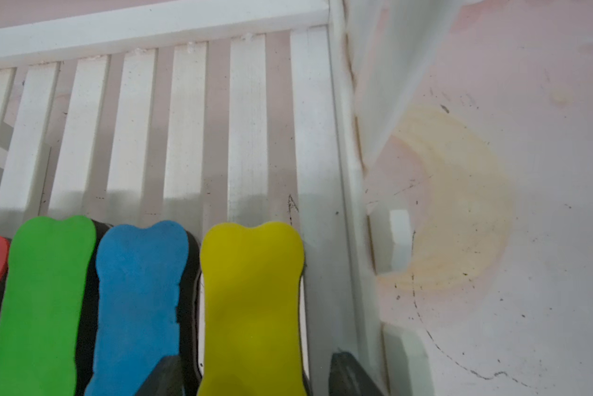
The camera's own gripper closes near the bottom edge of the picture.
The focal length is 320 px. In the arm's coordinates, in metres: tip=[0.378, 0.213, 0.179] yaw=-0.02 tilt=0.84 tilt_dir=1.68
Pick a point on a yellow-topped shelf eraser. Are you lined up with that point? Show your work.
Yellow-topped shelf eraser: at (251, 340)
Going straight down, the gripper lands at: (258, 366)
Error right in the image ≈ -0.002 m
Error up in the image ≈ 0.008 m
Image right, in the arm's axes = (cos(yaw), sin(yaw)) = (cos(-0.02), sin(-0.02)) = (1.000, -0.020)
Image up, in the arm's axes = (-sin(yaw), cos(yaw)) = (0.020, 1.000)
Move = error right · image right + error up · image up = -0.002 · (1.000, -0.020) + 0.008 · (0.020, 1.000) = (-0.002, 0.008) m
Target = tip + move = (0.378, 0.213) + (-0.002, 0.008) = (0.376, 0.221) m
Distance to move = √((-0.002)² + 0.008²) = 0.008 m
Lined up (within 0.02 m)? 0.008 < 0.02, so yes
